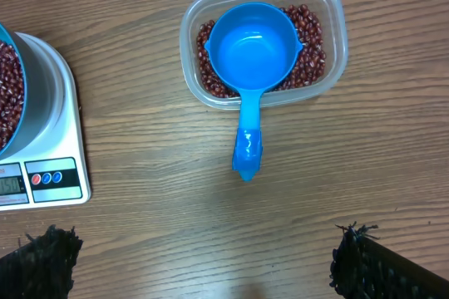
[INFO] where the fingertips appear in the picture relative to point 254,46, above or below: below
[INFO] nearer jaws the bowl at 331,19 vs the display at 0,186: the bowl
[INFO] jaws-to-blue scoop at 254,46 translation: right by 4.8 cm, then up by 5.0 cm, then forward by 24.8 cm
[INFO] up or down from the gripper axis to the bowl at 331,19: up
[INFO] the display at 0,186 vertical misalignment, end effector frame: down by 11.7 cm
